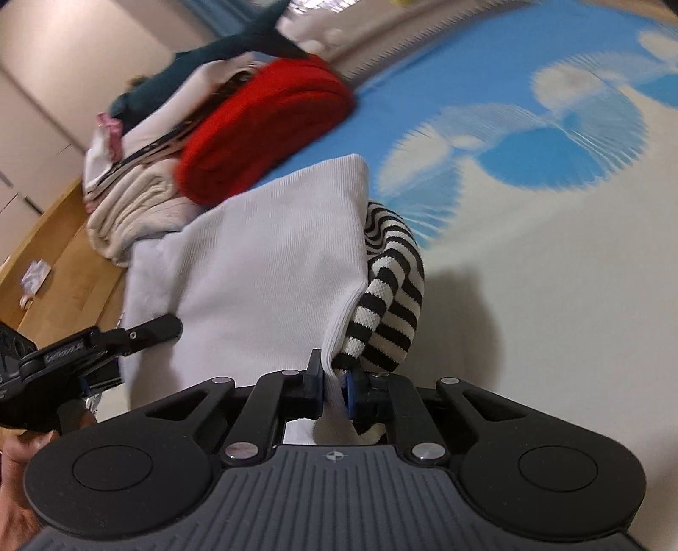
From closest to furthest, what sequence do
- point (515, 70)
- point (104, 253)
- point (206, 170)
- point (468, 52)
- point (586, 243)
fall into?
point (586, 243) < point (515, 70) < point (468, 52) < point (206, 170) < point (104, 253)

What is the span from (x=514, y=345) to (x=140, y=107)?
4.188 ft

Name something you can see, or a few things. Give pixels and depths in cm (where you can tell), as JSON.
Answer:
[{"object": "white garment", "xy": [271, 262]}, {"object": "red folded knit", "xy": [262, 127], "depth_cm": 76.0}, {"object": "bed sheet", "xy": [550, 296], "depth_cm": 19.7}]

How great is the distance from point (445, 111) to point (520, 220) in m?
0.303

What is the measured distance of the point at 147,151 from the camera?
88.0cm

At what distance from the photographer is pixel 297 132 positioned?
0.785 m

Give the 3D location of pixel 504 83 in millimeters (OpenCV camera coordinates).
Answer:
(281, -331, 389)

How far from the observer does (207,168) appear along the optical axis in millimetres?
838

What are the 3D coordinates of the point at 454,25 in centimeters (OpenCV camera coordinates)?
(40.7, -87.7, 74.7)

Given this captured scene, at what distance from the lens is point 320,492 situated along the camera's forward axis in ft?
0.150

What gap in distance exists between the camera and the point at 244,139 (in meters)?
0.782

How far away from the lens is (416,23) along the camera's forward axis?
2.742ft

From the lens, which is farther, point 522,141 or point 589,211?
point 522,141

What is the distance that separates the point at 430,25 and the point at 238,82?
0.728 metres

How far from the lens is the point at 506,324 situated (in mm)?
213

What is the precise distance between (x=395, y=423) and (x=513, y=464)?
0.095 ft

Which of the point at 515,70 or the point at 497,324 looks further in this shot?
the point at 515,70

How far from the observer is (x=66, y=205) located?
974 millimetres
